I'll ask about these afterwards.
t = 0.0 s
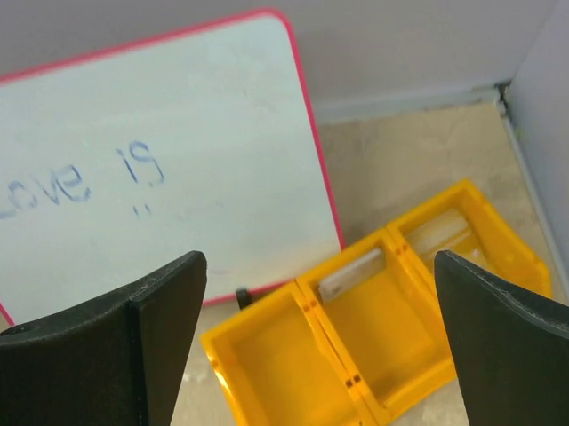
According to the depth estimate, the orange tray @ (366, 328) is 0.47 metres from the camera.
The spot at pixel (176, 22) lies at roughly 0.46 metres from the camera.
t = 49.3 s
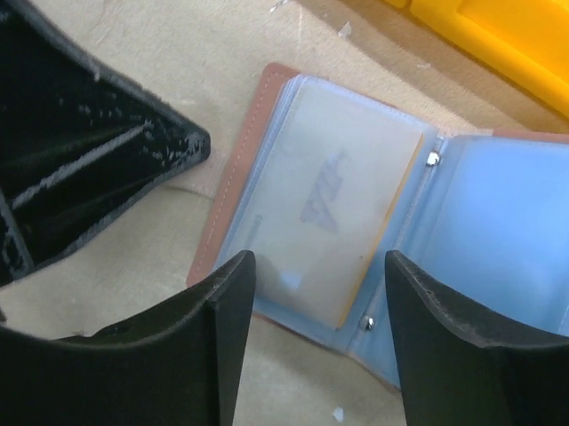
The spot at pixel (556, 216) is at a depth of 0.11 metres.
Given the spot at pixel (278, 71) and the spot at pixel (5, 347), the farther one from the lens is the spot at pixel (278, 71).
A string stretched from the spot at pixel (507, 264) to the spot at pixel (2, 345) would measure 0.13 metres.
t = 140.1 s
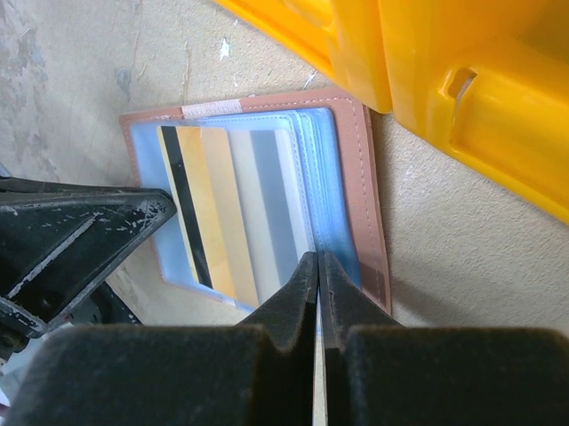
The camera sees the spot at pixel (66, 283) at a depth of 0.20 metres.
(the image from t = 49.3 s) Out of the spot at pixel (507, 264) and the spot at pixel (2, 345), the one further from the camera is the spot at pixel (507, 264).
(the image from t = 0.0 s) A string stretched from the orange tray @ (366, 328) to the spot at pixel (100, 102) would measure 0.39 metres.
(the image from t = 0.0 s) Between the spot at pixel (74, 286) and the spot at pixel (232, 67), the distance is 0.32 metres.
